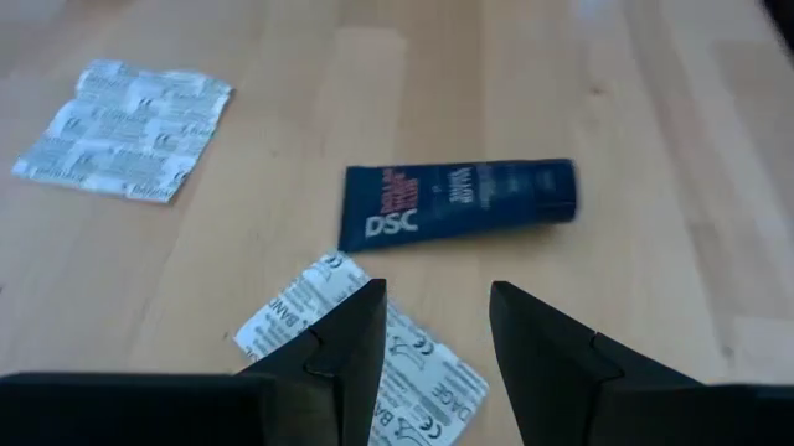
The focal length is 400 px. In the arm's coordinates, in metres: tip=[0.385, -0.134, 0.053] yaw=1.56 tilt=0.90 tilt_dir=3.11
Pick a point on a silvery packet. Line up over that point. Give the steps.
Silvery packet: at (423, 380)
Going straight down, the gripper lands at: (423, 351)
Offset right in the picture ≈ 0.000 m
Offset up in the picture ≈ -0.011 m
Picture right, in the arm's axes = (cos(yaw), sin(yaw)) = (cos(1.56), sin(1.56)) = (0.011, 1.000)
Picture up, in the arm's axes = (-sin(yaw), cos(yaw)) = (-1.000, 0.011)
Move = offset right × picture right + offset up × picture up = 0.000 × (0.011, 1.000) + (-0.011) × (-1.000, 0.011) = (0.011, 0.000) m
Target = tip + move = (0.385, -0.134) + (0.011, 0.000) = (0.396, -0.134) m
Length of the move = √(0.011² + 0.000²) = 0.011 m
Lined up to begin with (within 0.02 m)? 0.011 < 0.02, so yes
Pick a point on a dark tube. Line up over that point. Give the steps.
Dark tube: at (459, 205)
Going straight down, the gripper lands at: (423, 351)
Offset right in the picture ≈ 0.015 m
Offset up in the picture ≈ 0.055 m
Picture right, in the arm's axes = (cos(yaw), sin(yaw)) = (cos(1.56), sin(1.56)) = (0.011, 1.000)
Picture up, in the arm's axes = (-sin(yaw), cos(yaw)) = (-1.000, 0.011)
Move = offset right × picture right + offset up × picture up = 0.015 × (0.011, 1.000) + 0.055 × (-1.000, 0.011) = (-0.055, 0.016) m
Target = tip + move = (0.385, -0.134) + (-0.055, 0.016) = (0.330, -0.118) m
Length of the move = √((-0.055)² + 0.016²) = 0.057 m
Lined up to begin with (within 0.02 m)? 0.057 ≥ 0.02, so no
